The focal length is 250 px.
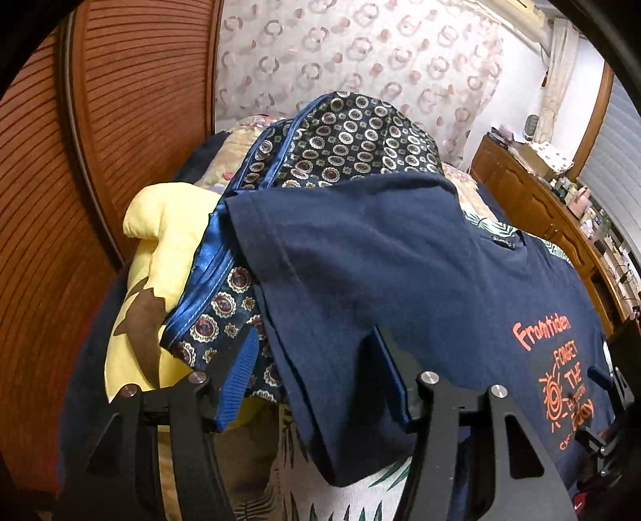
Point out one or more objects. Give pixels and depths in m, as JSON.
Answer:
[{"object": "shirt sleeve", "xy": [341, 261], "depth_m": 0.118}]

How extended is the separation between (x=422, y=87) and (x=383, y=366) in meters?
2.031

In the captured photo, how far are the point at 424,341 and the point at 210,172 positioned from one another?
2.306 ft

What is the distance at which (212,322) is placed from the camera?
0.106 metres

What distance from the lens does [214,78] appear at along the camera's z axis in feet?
2.388

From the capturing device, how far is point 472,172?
1.759 metres

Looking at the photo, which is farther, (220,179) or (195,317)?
(220,179)

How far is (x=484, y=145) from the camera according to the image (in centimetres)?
155.5

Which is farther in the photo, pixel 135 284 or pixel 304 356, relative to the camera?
pixel 135 284

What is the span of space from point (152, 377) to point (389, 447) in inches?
8.40

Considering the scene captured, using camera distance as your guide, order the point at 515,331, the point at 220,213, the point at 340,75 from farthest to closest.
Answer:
the point at 340,75 > the point at 515,331 > the point at 220,213

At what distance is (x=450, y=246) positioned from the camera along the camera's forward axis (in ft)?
0.454

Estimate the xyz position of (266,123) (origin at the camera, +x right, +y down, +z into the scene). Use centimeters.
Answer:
(-22.5, -68.9, 100.3)

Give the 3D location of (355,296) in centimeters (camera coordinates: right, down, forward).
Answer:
(1.9, 1.2, 11.1)

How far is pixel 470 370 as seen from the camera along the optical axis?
0.099 meters

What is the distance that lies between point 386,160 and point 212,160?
2.234 ft

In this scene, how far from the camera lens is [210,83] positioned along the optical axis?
28.39 inches

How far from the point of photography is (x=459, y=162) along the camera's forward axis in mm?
1728
